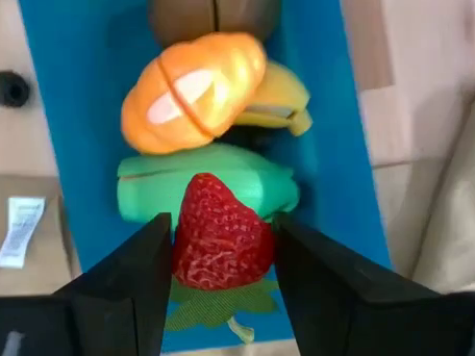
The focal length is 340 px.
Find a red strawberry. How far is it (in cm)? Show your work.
Location: (223, 246)
Edges: (178, 226), (273, 245)
Size in the image = √((273 - 178)² + (245 - 226)²) = 97 px
Actual size ≈ 2.8 cm
Depth = focal length × actual size / size in the image = 340 × 2.8 / 97 = 9.8 cm
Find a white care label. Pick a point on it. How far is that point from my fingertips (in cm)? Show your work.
Where the fingertips would meet: at (226, 226), depth ≈ 10.9 cm
White care label: at (26, 206), depth ≈ 22.1 cm
Ahead = object depth - fingertip depth = 22.1 - 10.9 = 11.2 cm
Right of the fingertips ≈ -12.1 cm
Down from the fingertips ≈ 0.6 cm
Straight-line distance = √(ahead² + right² + down²) = √(11.2² + (-12.1)² + 0.6²) = 16.5 cm
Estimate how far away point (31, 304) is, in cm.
3.5
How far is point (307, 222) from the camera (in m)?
0.19
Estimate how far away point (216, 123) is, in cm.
14.4
